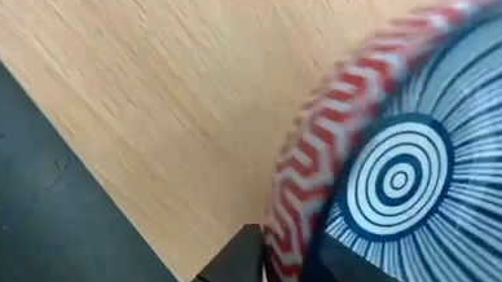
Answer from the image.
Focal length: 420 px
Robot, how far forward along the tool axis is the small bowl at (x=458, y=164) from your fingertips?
1.5 centimetres.
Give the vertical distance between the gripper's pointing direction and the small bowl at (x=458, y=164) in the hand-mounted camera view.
The small bowl at (x=458, y=164) is 1.8 centimetres up.
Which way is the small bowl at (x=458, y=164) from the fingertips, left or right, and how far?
4.8 centimetres to the right, approximately.
